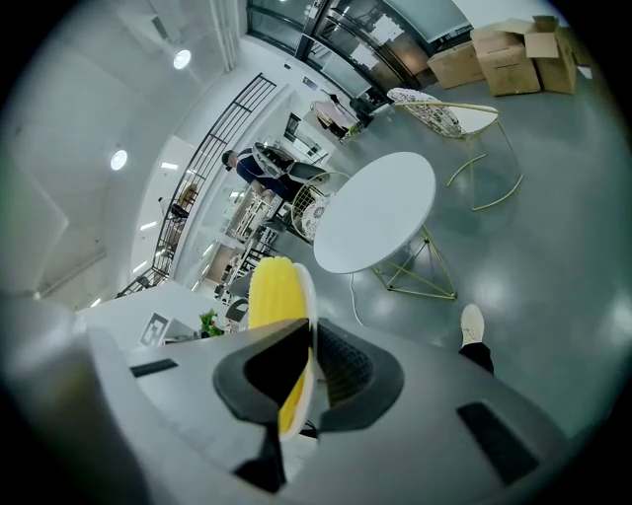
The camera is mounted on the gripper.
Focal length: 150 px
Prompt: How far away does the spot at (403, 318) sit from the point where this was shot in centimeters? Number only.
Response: 74.2

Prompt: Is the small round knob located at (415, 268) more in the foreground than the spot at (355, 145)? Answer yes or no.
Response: Small round knob not visible.

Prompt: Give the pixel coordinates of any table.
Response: (375, 213)

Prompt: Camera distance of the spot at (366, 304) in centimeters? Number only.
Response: 99.2

